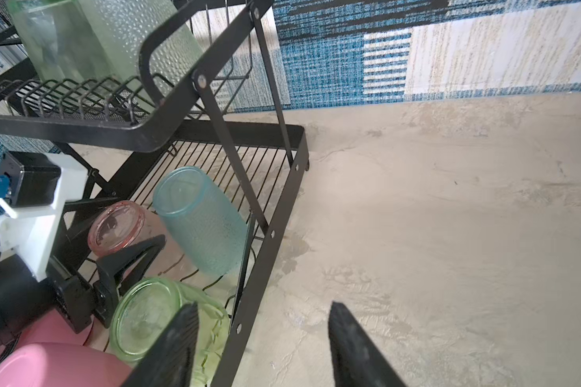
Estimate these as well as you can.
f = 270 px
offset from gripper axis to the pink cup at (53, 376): left by 15.7 centimetres and down by 13.3 centimetres
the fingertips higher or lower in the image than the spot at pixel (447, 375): higher
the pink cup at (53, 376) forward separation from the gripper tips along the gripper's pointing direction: 5.4 centimetres
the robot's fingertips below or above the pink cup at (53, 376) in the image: above
